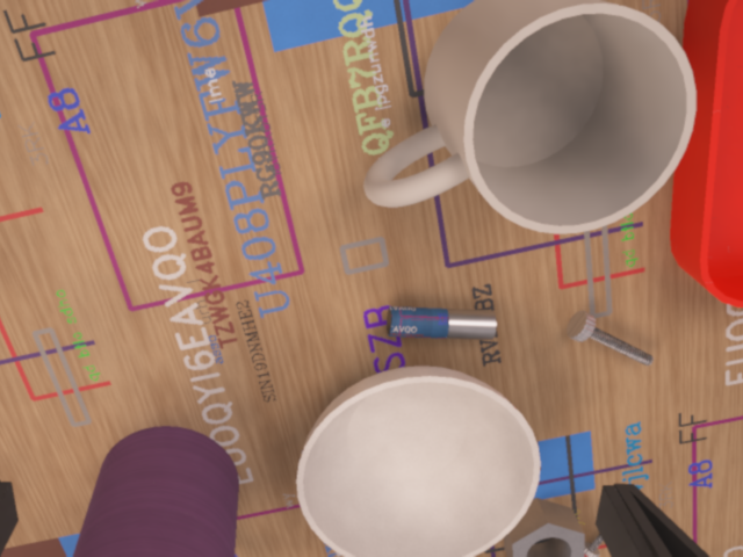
### The bowl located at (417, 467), left or right of the fingertips, and how much?
1) right 0.058 metres
2) left 0.058 metres
1

### Relative to the hand, does the bolt located at (593, 547) fall on the left or right?
1) left
2) right
2

### Work out how the tool tip must move in its own frame to touch the nut.
1) left 0.125 metres, down 0.199 metres, forward 0.222 metres
2) right 0.125 metres, up 0.199 metres, forward 0.222 metres
3) right 0.125 metres, down 0.199 metres, forward 0.222 metres
4) left 0.125 metres, up 0.199 metres, forward 0.222 metres
3

### The battery closer than 0.1 metres to the fingertips?
1) Yes
2) No
2

### Find the depth of the bolt located at (588, 330).
1) 0.151 metres
2) 0.365 metres
3) 0.097 metres
4) 0.234 metres
2

